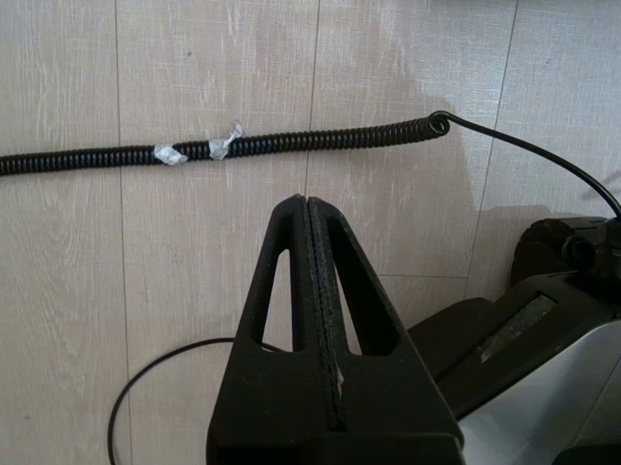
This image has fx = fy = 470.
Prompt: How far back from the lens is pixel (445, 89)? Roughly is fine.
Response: It's about 50 cm away.

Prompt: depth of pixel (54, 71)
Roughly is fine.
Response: Estimated at 44 cm.

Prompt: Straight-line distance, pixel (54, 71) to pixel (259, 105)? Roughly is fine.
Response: Best guess: 21 cm.

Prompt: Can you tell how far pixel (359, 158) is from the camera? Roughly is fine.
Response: It's roughly 51 cm from the lens.

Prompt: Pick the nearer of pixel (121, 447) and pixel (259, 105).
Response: That's pixel (259, 105).

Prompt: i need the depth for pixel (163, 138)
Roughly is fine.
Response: The depth is 48 cm.

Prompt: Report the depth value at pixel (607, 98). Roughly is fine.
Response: Pixel (607, 98) sits about 53 cm away.

